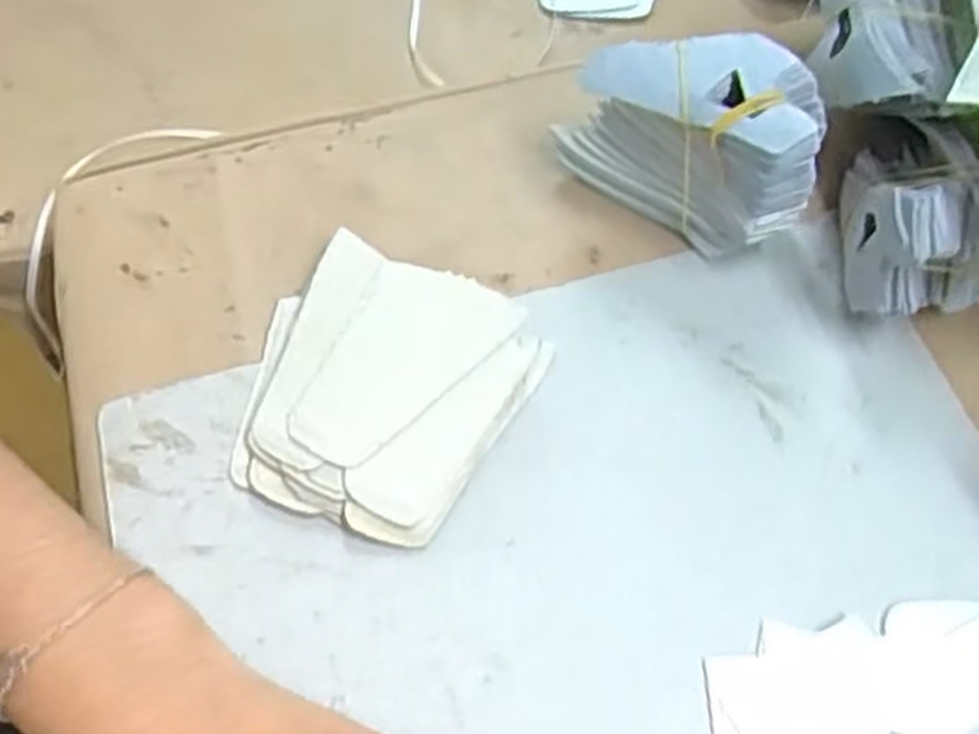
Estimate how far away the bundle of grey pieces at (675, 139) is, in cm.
38.8
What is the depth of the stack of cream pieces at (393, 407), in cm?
36.5
